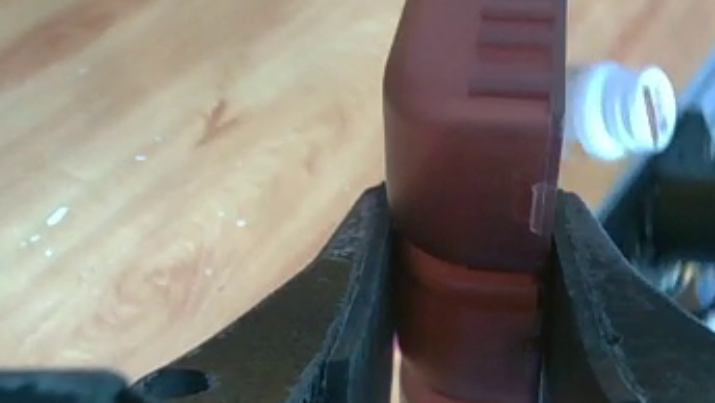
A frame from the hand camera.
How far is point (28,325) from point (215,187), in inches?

Approximately 3.5 in.

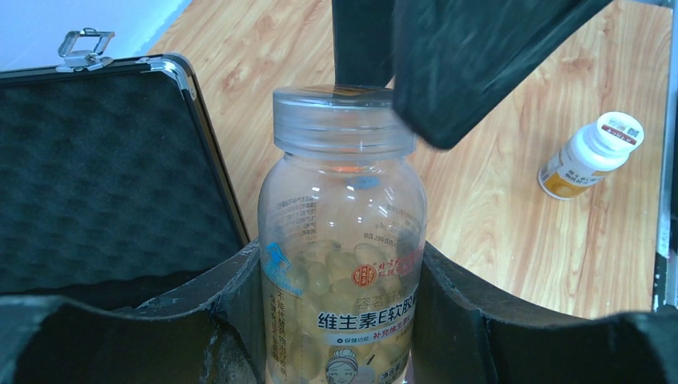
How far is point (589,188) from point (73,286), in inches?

Approximately 22.1 in.

